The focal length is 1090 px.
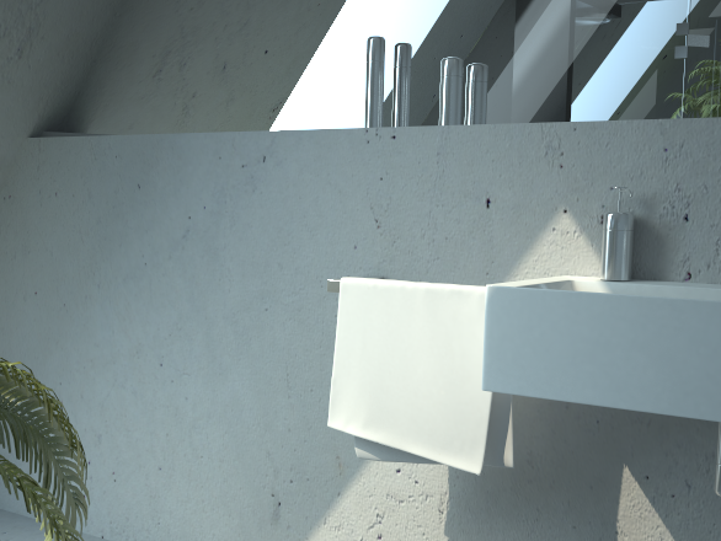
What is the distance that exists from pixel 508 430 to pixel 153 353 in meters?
1.20

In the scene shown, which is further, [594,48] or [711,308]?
[594,48]

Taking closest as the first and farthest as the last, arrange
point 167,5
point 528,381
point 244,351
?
point 528,381
point 244,351
point 167,5

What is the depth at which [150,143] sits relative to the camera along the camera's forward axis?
309 cm

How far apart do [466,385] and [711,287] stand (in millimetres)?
525

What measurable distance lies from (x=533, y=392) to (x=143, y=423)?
1467mm

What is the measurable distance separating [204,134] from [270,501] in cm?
101

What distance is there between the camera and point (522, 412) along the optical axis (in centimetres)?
251

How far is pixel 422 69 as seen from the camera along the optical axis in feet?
9.02

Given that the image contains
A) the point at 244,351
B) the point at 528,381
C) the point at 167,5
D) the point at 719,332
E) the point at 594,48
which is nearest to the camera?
the point at 719,332

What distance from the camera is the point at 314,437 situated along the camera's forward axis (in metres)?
2.82

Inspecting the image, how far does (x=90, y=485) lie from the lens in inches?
129

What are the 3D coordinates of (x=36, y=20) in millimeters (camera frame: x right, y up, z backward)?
(-928, 719, -3081)

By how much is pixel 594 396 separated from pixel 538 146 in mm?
684

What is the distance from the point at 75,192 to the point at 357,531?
1341 millimetres

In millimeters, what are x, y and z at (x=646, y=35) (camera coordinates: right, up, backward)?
(615, 509, -2453)

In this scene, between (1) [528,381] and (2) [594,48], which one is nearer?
(1) [528,381]

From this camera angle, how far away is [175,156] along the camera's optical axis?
120 inches

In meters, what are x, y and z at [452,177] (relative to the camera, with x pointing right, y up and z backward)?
(0.21, 0.22, -2.58)

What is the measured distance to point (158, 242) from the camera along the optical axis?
3.09 meters

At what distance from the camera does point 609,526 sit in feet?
7.92

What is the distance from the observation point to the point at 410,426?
2434mm
